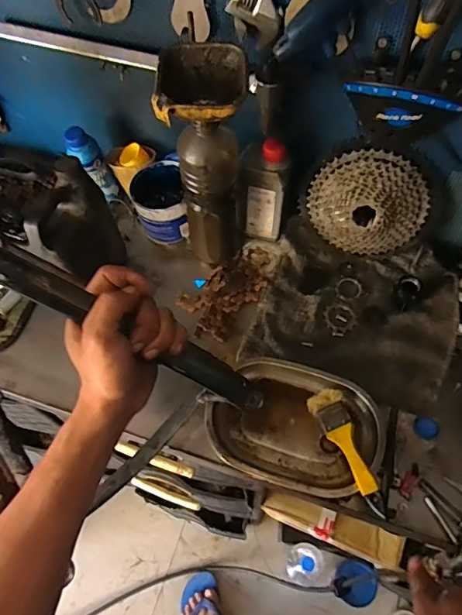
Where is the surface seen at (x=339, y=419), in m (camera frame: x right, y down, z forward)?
(0.139, 0.143, 0.592)

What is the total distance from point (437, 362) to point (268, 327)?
9.42 inches

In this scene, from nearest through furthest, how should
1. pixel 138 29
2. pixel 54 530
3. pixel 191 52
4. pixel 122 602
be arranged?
1. pixel 54 530
2. pixel 191 52
3. pixel 138 29
4. pixel 122 602

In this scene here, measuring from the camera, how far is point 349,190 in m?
0.639

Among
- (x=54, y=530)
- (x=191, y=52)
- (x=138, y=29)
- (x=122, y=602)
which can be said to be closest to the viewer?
(x=54, y=530)

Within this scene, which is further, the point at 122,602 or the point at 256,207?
the point at 122,602

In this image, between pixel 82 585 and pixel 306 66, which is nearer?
pixel 306 66

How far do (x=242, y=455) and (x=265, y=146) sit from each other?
406 millimetres

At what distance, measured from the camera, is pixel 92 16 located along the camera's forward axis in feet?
1.850

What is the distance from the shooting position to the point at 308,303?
700 millimetres

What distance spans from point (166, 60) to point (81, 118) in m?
0.302

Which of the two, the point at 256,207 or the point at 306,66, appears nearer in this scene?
the point at 306,66

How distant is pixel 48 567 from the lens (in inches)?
13.80

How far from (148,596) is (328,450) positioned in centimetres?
94.6

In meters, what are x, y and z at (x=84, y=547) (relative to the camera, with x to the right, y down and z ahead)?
(-0.405, 0.664, 1.280)

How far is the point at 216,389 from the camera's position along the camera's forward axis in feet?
1.509

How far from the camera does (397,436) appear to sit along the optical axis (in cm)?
60.2

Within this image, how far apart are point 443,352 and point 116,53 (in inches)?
23.54

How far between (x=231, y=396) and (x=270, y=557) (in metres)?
0.982

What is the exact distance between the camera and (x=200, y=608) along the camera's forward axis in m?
1.193

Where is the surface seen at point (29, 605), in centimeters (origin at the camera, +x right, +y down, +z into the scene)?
(-14.7, 21.8, 33.8)

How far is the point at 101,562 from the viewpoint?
1.280 metres

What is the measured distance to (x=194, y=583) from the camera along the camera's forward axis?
1241mm
